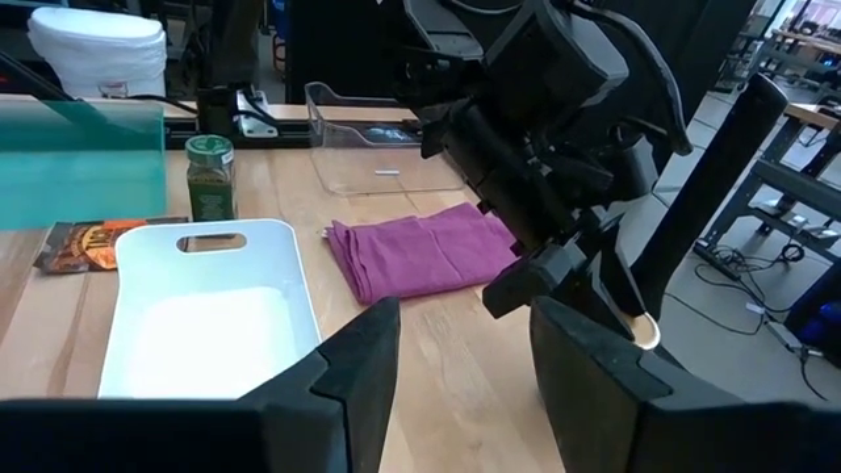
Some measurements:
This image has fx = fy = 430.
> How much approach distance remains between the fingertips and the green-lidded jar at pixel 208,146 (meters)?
0.339 m.
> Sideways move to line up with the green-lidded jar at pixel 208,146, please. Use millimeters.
228 mm to the left.
